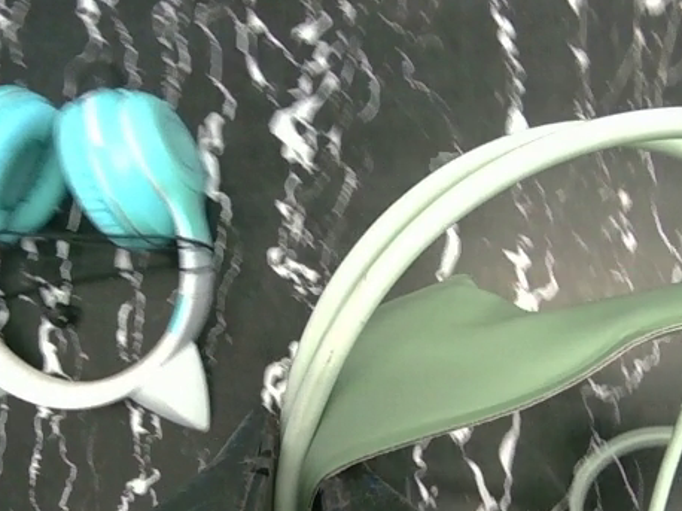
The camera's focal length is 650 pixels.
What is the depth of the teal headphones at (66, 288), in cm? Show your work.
Real size ~ 17.2 cm
Endpoints: (63, 408), (72, 101)
Size in the image = sqrt((72 - 63)**2 + (408 - 101)**2) = 307 px
Depth = focal length * real size / size in the image = 650 * 17.2 / 307 = 36.4 cm
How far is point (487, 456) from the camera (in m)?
0.350
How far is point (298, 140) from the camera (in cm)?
38.3
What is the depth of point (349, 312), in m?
0.114
